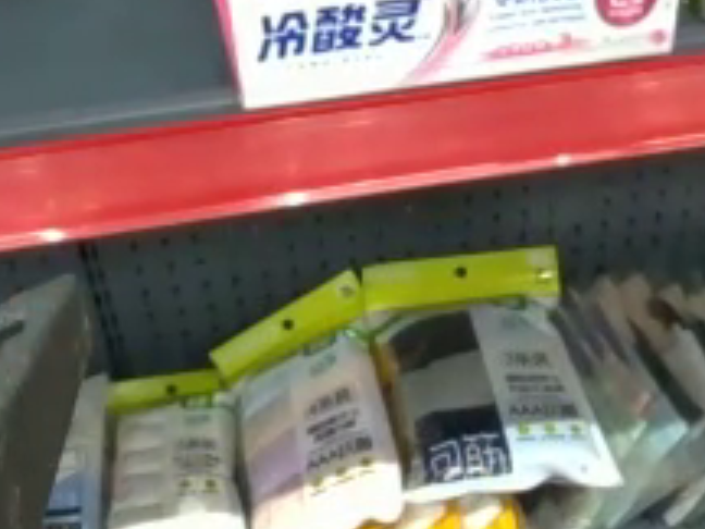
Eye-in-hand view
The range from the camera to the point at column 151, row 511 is 76.4 cm.
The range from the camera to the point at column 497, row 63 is 46.4 cm.
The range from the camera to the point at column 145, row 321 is 87.9 cm.
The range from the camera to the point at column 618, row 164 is 88.3 cm.
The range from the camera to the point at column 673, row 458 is 79.3 cm.
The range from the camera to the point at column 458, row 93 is 46.4 cm.
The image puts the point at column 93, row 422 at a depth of 83.4 cm.
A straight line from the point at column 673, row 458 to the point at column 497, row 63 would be 44.3 cm long.
